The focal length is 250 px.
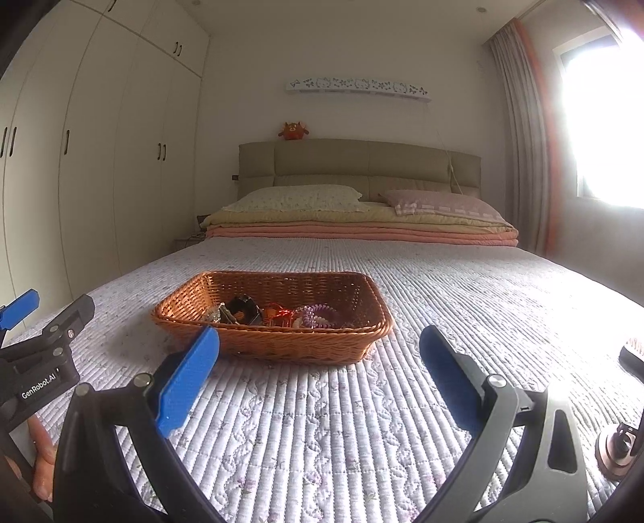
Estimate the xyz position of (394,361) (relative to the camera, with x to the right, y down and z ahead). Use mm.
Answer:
(91, 124, 281)

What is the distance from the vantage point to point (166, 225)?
1.605 meters

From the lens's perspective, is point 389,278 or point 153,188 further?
point 153,188

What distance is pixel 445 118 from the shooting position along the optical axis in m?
1.638

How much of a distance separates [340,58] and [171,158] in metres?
1.598

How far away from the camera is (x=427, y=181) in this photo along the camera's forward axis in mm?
1655

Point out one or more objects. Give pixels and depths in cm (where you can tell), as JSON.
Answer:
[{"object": "black chunky bangle-like ring", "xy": [244, 308]}, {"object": "small red-orange ornament", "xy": [278, 314], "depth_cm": 34.9}, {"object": "rectangular orange-brown woven wicker basket", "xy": [278, 342], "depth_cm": 24.1}, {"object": "purple-and-clear coiled spiral band", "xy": [318, 315]}]

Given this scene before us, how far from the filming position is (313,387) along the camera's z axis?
0.240 metres

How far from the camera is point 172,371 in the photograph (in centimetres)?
6.7

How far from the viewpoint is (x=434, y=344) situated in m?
0.094

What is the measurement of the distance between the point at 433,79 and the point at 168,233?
2534mm

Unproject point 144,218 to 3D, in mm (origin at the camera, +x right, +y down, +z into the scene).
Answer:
(-1190, -293, 1347)

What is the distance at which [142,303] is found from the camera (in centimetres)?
40.0

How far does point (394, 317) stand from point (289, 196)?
1.024 m

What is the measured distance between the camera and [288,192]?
130.0 centimetres

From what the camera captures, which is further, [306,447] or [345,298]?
[345,298]

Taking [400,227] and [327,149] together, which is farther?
[327,149]

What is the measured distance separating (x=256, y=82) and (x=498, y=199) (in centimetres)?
235.5
